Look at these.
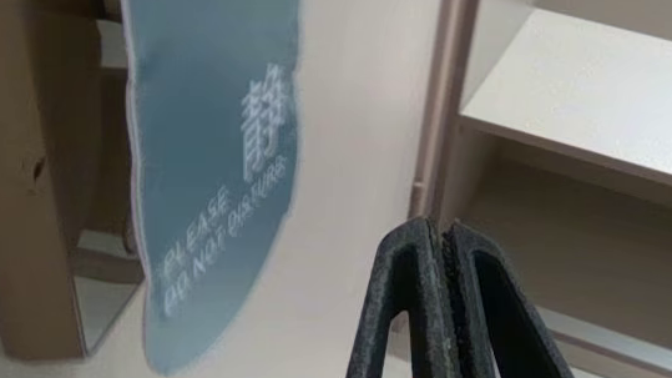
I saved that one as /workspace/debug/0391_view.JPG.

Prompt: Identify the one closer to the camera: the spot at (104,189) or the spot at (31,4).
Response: spot at (31,4)

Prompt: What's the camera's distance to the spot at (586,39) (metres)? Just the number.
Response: 1.47

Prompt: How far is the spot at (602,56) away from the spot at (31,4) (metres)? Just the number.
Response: 1.39

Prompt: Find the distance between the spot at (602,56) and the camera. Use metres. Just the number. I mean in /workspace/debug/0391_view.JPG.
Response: 1.43

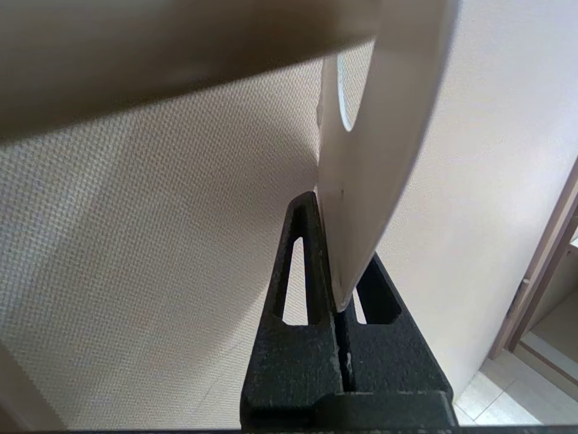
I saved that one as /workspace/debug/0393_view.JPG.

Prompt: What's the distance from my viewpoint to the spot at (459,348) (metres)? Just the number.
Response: 0.75

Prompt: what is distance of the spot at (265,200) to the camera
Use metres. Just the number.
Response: 0.22

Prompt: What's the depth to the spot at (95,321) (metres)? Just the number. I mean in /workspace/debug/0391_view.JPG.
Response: 0.22

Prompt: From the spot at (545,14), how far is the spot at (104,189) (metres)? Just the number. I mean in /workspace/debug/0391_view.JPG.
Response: 1.42

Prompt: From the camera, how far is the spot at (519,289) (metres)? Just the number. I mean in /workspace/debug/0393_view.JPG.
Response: 0.91

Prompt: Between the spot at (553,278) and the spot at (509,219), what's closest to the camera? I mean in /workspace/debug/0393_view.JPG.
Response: spot at (509,219)

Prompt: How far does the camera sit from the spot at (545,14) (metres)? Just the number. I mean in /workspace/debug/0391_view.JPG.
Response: 1.52

